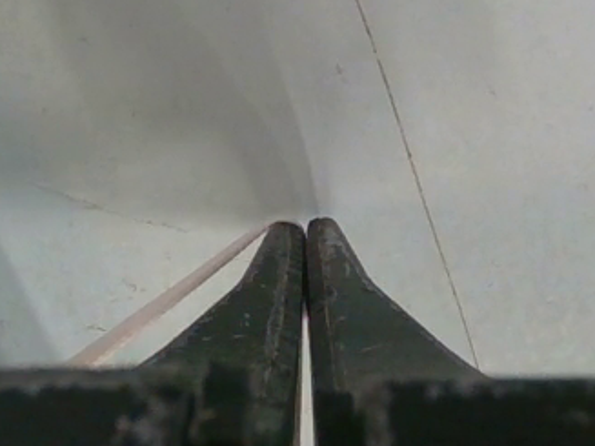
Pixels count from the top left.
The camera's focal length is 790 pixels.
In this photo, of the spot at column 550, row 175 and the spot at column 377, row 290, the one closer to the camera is the spot at column 377, row 290.
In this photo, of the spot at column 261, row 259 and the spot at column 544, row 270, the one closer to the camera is the spot at column 261, row 259.
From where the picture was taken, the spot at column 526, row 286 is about 15.9 centimetres away.
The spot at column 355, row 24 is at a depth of 14.3 centimetres.
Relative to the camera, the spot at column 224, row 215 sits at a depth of 15.9 centimetres.
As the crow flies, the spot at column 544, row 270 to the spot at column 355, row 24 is 6.2 centimetres.
